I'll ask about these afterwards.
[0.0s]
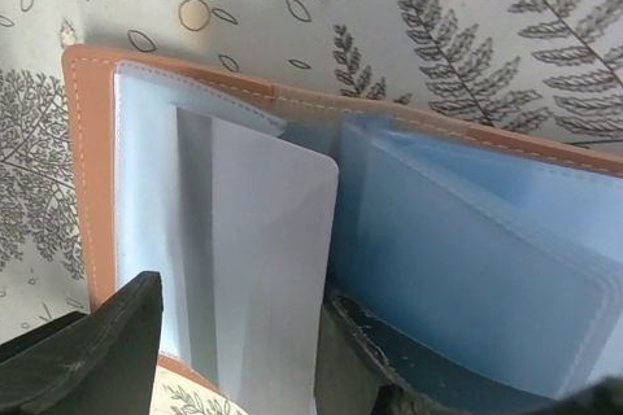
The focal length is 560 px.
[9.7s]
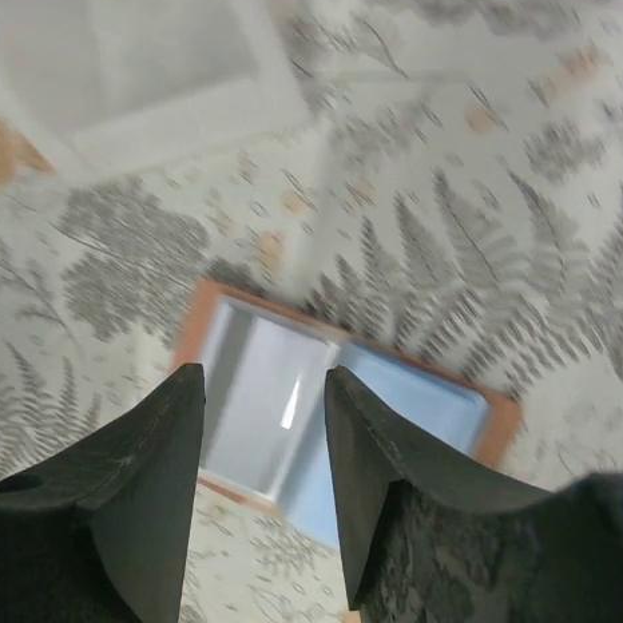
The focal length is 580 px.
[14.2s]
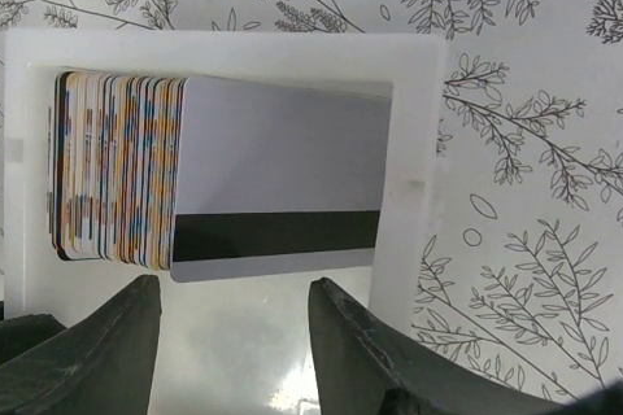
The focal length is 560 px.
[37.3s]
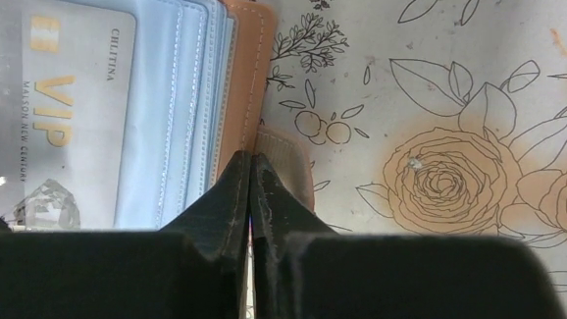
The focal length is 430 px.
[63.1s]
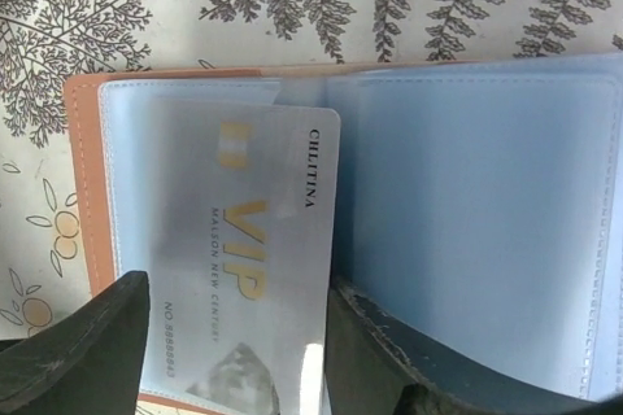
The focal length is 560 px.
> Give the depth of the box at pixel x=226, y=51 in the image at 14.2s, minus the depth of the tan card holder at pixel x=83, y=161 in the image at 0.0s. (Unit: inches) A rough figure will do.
-1 in
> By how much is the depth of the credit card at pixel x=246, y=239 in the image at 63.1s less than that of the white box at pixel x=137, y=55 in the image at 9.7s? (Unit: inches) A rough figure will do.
6 in
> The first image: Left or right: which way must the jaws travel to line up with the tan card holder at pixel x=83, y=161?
left
